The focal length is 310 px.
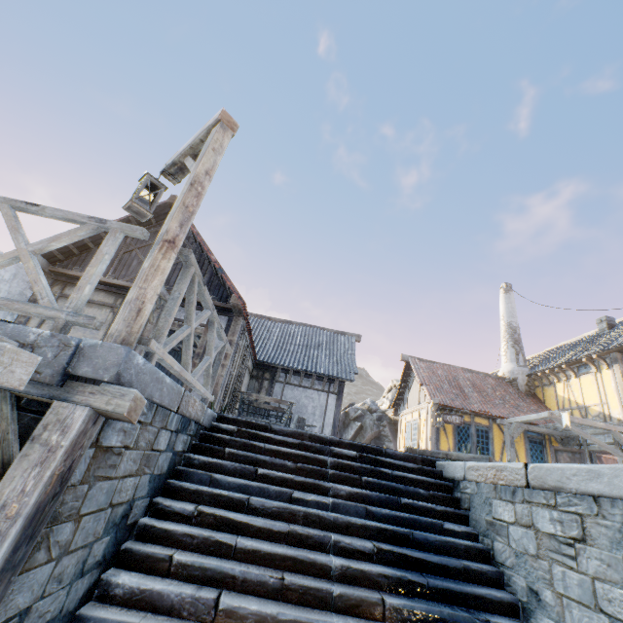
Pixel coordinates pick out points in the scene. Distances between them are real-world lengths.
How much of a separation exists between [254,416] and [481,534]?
8.63m

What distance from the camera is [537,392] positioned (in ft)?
54.2

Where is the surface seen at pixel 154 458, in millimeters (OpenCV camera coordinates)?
(-1844, 1719, 3654)

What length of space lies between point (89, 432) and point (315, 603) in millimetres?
2891

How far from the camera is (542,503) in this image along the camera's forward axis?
358cm

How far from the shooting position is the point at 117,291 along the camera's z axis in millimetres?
9070

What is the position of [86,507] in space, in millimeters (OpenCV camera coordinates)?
(-1803, 1569, 2492)

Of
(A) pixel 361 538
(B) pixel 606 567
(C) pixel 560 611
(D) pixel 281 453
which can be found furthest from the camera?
(D) pixel 281 453

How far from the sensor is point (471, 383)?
16.3 m

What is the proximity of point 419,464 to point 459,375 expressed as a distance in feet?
39.7

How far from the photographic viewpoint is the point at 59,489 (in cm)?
209

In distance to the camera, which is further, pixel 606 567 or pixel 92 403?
pixel 606 567

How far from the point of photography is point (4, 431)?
6.95 ft

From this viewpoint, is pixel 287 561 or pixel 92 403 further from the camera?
pixel 287 561

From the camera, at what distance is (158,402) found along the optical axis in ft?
10.4

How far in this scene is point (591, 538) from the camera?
2975 mm

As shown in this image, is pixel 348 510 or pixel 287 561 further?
pixel 348 510

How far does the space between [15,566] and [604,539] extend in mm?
4596

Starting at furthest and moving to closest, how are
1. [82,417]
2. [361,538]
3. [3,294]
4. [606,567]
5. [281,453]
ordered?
[3,294]
[281,453]
[361,538]
[606,567]
[82,417]

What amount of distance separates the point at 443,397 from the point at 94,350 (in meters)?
14.8

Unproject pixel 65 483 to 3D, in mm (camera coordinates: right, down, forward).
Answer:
(-1686, 1179, 2137)

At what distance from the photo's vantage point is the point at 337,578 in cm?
354

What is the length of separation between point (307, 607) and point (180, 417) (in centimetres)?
259
